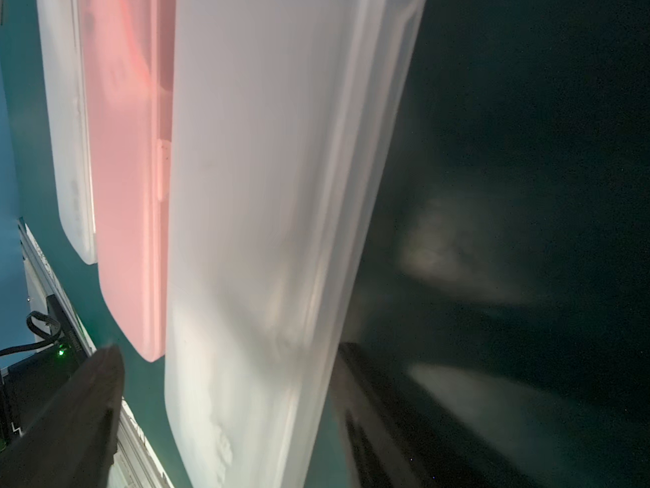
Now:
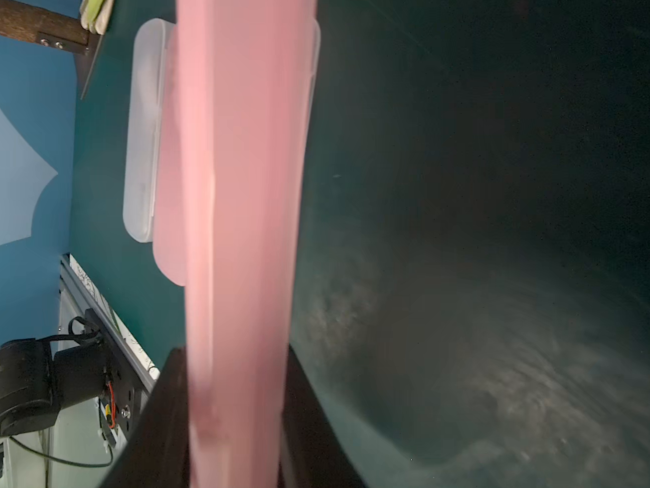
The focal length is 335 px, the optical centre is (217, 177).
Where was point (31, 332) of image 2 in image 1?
out of view
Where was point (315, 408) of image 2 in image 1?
on the gripper
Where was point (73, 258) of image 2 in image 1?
[27, 227]
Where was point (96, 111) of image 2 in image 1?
[17, 43]
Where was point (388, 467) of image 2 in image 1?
out of view
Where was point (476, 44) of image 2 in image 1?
out of view
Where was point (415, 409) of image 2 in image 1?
out of view
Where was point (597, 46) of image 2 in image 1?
out of view
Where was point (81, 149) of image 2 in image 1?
[13, 94]
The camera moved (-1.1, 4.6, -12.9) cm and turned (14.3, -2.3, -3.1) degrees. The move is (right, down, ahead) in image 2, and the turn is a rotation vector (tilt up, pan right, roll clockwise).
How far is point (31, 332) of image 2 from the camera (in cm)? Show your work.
In image 1: out of view, so can't triangulate
Depth by eye: about 70.3 cm
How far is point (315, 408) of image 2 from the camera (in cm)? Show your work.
In image 1: it moves with the camera, so can't triangulate
Depth by eye: about 7.6 cm
